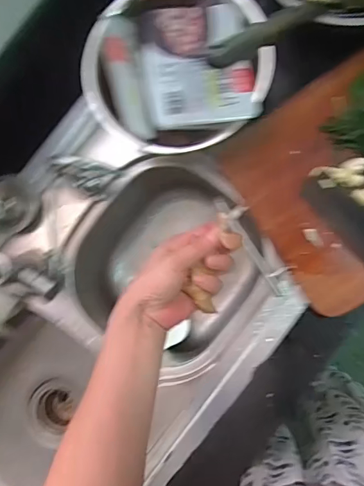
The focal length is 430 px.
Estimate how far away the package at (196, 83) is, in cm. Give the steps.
Endpoints: (200, 6), (200, 128)
Real size ≈ 15.3 cm
Size in the image = 128 − 6 = 122 px
Distance = focal length × real size / size in the image = 430 × 15.3 / 122 = 53.9 cm
